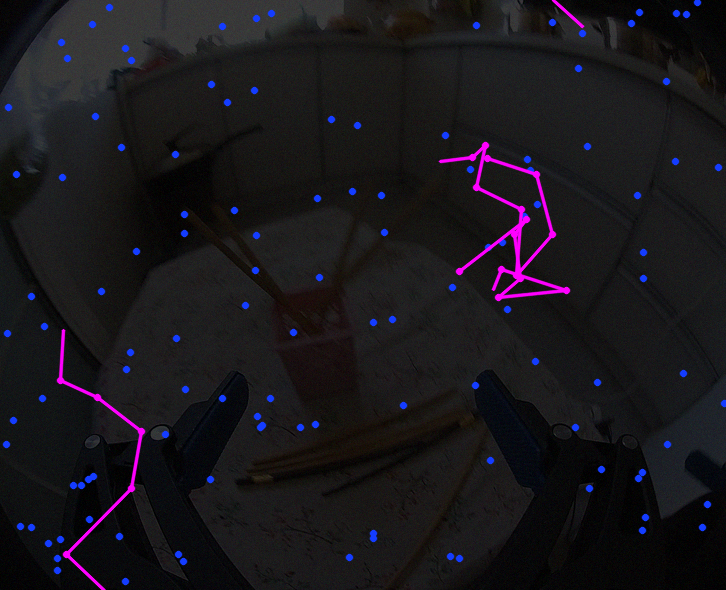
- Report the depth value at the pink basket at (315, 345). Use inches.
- 9.2 inches
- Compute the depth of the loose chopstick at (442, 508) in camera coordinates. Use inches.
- 7.9 inches
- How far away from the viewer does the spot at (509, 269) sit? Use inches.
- 34.8 inches
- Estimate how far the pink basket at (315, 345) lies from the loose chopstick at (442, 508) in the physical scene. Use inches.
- 7.9 inches
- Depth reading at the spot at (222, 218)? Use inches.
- 9.2 inches
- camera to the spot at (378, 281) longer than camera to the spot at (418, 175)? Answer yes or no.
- no
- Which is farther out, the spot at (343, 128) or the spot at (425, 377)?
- the spot at (343, 128)
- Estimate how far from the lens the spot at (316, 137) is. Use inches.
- 42.3 inches
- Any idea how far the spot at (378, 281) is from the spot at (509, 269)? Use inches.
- 26.2 inches
